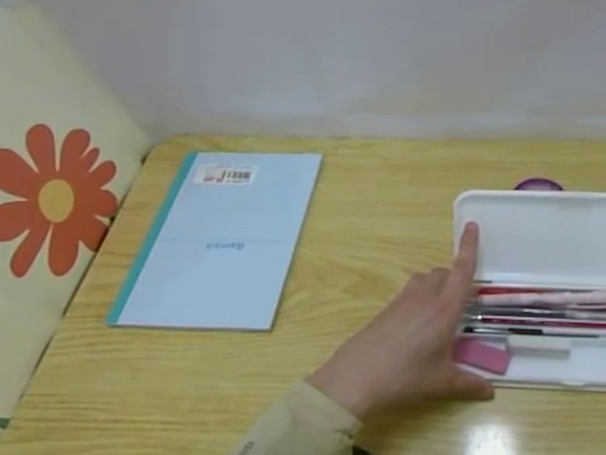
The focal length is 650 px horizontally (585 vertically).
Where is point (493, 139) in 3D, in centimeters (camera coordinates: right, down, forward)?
(20.1, -10.2, 67.7)

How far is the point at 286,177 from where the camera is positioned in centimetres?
69.0

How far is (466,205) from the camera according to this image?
545 mm

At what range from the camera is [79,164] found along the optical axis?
2.209 feet

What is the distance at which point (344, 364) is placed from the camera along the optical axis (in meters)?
0.47

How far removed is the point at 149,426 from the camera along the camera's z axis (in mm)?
581

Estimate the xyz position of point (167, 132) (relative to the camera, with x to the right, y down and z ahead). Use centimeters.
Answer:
(-13.7, -11.4, 74.9)

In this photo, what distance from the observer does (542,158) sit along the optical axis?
64.7 cm

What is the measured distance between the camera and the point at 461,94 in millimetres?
627

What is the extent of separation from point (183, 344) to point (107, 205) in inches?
7.43

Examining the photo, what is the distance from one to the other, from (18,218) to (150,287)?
0.12 m

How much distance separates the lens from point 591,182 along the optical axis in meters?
0.61

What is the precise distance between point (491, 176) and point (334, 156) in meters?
0.17

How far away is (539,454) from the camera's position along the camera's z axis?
1.600 feet

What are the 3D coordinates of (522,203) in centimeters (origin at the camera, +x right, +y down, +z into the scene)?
(18.4, -2.0, 53.4)

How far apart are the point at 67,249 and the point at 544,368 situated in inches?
17.17
